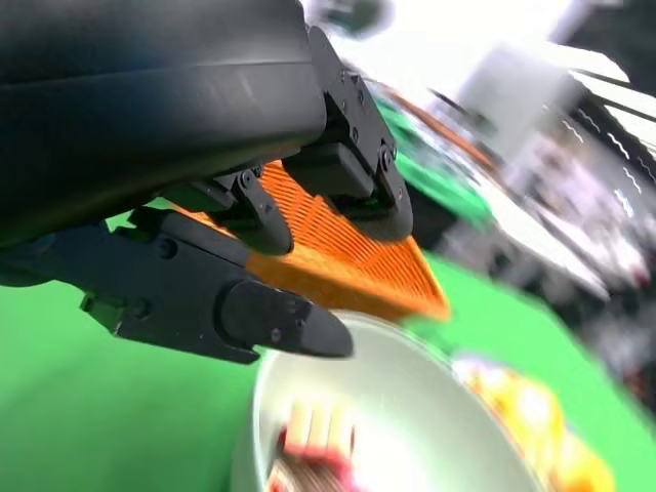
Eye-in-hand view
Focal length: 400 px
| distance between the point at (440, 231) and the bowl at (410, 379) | 82 cm |
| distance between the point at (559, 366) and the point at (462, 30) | 172 cm |
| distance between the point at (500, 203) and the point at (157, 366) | 154 cm |
